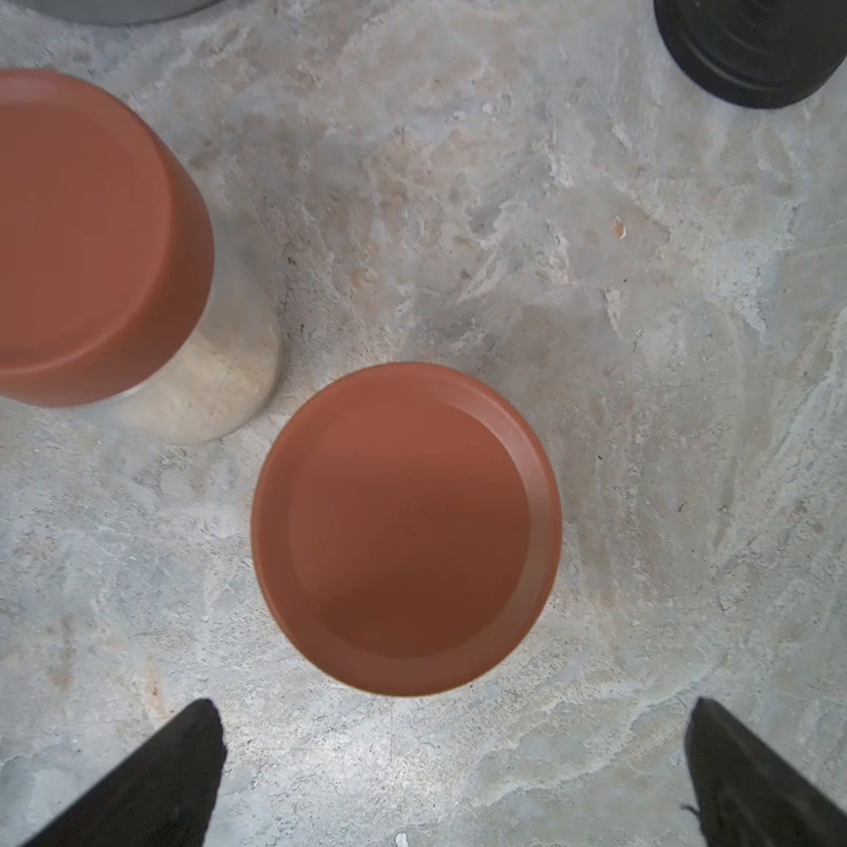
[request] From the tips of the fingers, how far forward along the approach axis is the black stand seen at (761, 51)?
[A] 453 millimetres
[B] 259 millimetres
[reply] [B] 259 millimetres
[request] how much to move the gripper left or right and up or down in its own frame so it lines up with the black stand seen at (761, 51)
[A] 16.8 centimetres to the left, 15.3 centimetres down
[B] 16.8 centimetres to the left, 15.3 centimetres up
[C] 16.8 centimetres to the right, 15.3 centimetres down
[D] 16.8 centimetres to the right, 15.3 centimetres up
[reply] [D] 16.8 centimetres to the right, 15.3 centimetres up
